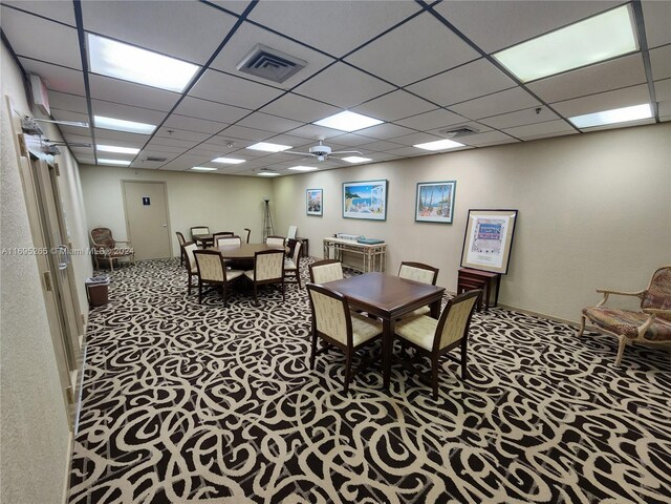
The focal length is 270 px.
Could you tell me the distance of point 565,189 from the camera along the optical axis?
3666mm

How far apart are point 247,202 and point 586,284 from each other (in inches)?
340

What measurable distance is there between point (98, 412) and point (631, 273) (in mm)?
5685

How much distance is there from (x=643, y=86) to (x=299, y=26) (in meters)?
2.69

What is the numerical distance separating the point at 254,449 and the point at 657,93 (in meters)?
4.19

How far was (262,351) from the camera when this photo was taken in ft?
9.84

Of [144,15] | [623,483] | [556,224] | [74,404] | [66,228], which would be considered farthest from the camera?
[556,224]

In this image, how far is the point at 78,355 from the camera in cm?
276

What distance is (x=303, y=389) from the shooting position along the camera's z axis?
7.90ft

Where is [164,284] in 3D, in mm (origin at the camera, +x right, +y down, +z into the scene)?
(-3420, 638, 5375)

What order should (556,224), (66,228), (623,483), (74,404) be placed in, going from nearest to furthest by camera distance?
(623,483)
(74,404)
(66,228)
(556,224)

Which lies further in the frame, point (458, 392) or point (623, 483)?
point (458, 392)

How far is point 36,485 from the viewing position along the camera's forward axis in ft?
3.58

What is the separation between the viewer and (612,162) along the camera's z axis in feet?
10.9

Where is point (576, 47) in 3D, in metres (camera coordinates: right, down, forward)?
(1.47, -1.25, 1.65)

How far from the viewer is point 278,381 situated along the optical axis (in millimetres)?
2502

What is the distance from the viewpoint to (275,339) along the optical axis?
3.25 metres

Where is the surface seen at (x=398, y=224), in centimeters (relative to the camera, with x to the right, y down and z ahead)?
(135, -59, 575)

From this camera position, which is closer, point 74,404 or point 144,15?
point 144,15

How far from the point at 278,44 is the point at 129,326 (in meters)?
3.76

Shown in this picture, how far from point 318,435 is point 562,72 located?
10.2 ft

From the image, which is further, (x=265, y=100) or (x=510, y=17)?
(x=265, y=100)

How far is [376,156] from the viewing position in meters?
5.35
